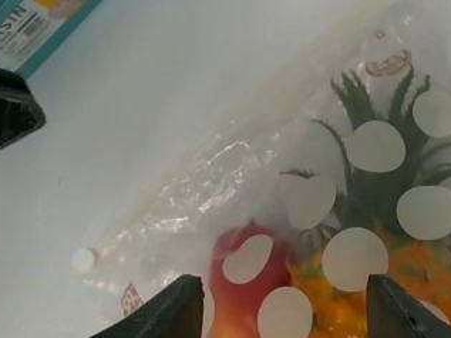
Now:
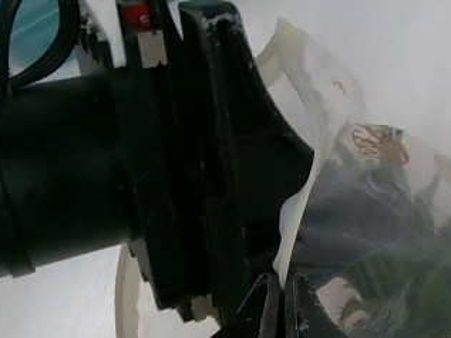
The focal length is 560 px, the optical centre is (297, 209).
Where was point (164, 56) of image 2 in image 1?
moved
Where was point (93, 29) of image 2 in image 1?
moved
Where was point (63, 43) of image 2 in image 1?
moved
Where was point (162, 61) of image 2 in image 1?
moved
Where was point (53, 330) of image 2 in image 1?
out of view
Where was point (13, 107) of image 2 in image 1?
moved
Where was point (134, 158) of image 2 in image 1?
moved
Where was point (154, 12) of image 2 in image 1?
moved
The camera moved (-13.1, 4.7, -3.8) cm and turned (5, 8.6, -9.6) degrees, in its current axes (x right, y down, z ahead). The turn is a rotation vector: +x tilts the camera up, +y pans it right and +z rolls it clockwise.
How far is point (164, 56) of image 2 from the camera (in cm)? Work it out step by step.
Match in image 1: it moved, so can't triangulate
Depth ≈ 15.5 cm
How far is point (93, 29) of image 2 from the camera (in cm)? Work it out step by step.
Match in image 1: it moved, so can't triangulate
Depth ≈ 15.5 cm
